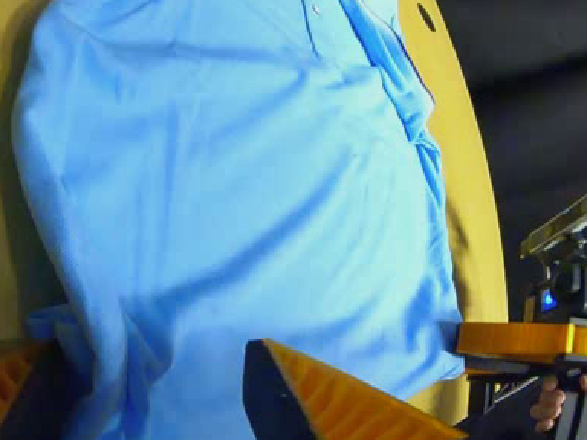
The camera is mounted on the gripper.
**Is the point at (100, 124) further back in the scene than the light blue shirt at (228, 161)? Reply YES or NO.**
NO

**distance camera the point at (277, 9)
I need it in meters.**
0.300 m

**Which has the larger depth value, the point at (303, 271) or the point at (514, 158)?**
The point at (514, 158)

**Which one is less deep in the scene, the point at (123, 185) or the point at (372, 242)?**
The point at (123, 185)

**Would you say the point at (156, 428) lies more than 0.29 m from where the camera is? Reply YES or NO.**
NO

